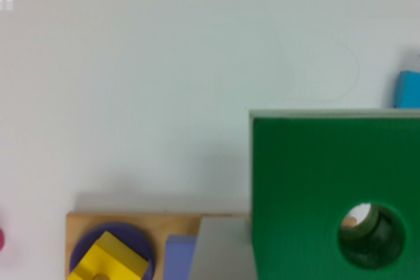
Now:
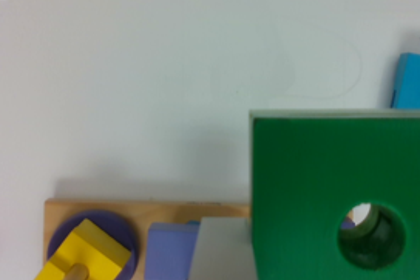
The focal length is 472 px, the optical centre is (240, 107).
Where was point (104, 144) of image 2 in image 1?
[121, 160]
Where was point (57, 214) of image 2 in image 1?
[78, 227]
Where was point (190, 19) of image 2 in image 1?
[201, 41]
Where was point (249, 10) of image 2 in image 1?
[256, 31]
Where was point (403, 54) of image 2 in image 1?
[402, 72]
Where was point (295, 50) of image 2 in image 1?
[300, 69]
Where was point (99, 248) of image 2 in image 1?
[119, 259]
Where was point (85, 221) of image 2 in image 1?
[106, 234]
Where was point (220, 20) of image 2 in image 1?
[228, 42]
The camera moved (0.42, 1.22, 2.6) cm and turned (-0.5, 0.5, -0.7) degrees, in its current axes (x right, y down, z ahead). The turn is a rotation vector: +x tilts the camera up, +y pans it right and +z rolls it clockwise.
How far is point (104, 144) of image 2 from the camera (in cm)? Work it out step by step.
Same point in image 1: (121, 160)
Lens distortion: small
Without the rotation = (121, 160) rotated by (0.5, -0.5, 0.7) degrees = (116, 154)
Shift in x = 116 - 104 = 12 px
Pixels from centre = 116 - 240 = -124 px
Depth = (focal length * move right - pixels from centre * move ahead) / shift = (472 * 0.42 - (-124) * 2.6) / 12 = (198.24 - (-322.4)) / 12 = 520.64 / 12 = 43.4 cm
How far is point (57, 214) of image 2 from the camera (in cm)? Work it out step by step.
Same point in image 1: (78, 227)
Lens distortion: small
Without the rotation = (78, 227) rotated by (0.5, -0.5, 0.7) degrees = (72, 221)
Shift in x = 72 - 57 = 15 px
Pixels from centre = 72 - 240 = -168 px
Depth = (focal length * move right - pixels from centre * move ahead) / shift = (472 * 0.42 - (-168) * 2.6) / 15 = (198.24 - (-436.8)) / 15 = 635.04 / 15 = 42.3 cm
